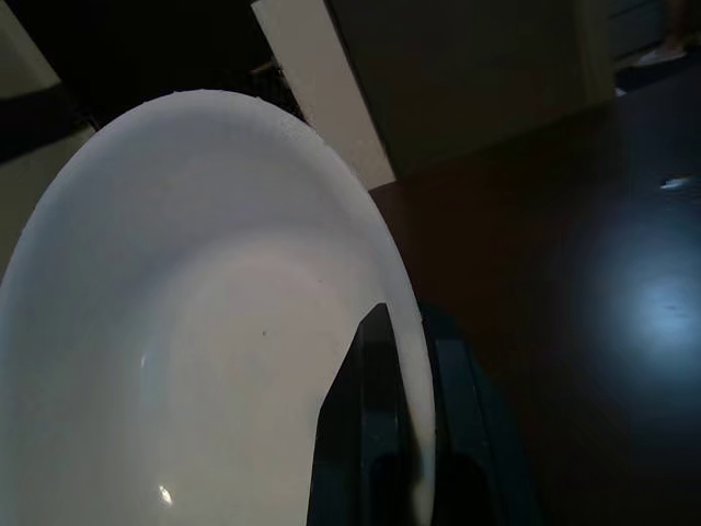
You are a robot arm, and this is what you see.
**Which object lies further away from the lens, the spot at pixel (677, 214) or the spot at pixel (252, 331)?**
the spot at pixel (677, 214)

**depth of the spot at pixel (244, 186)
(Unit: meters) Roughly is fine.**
approx. 0.12 m

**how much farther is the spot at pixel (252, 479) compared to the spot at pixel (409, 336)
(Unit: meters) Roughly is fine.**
approx. 0.05 m

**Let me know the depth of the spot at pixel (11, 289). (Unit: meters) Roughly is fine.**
approx. 0.12 m

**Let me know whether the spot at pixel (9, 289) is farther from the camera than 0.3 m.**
no

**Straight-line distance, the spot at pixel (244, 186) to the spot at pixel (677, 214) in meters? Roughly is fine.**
approx. 0.32 m

